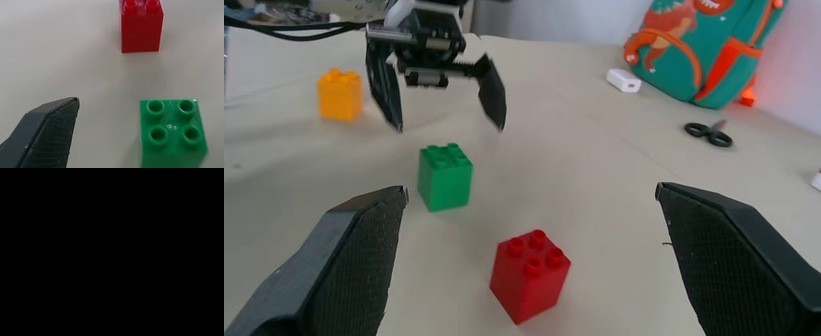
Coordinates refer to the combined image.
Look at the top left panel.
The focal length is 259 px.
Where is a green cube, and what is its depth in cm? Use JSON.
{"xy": [172, 139], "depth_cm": 12.2}
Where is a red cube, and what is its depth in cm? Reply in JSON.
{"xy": [141, 19], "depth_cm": 19.2}
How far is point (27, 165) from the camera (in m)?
0.061
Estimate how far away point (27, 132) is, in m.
0.068
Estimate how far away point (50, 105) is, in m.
0.088
